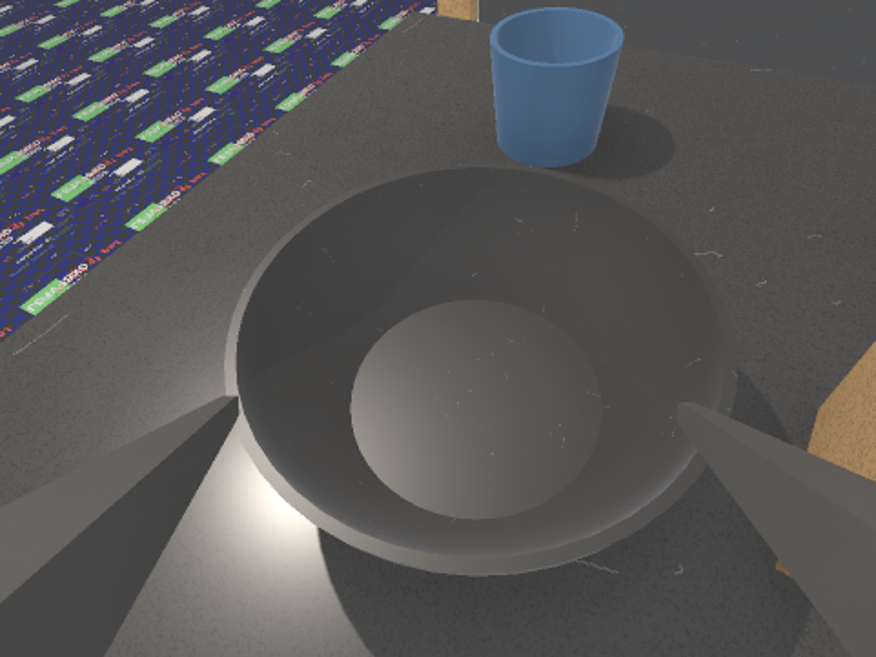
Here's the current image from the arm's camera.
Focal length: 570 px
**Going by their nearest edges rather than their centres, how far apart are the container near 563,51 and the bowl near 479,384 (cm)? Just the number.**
8.5

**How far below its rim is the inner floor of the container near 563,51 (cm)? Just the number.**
7.0

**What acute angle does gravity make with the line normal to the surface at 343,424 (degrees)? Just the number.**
51

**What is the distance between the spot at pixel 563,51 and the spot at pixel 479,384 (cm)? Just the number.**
24.7

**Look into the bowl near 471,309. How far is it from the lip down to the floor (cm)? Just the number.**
5.9

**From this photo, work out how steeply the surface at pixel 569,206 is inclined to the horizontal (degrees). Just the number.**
71

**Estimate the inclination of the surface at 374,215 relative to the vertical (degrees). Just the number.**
20

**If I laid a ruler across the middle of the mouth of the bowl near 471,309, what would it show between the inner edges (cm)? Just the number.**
17.4

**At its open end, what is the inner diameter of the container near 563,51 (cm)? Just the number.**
7.1

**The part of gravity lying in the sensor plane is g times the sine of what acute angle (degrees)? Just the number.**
38

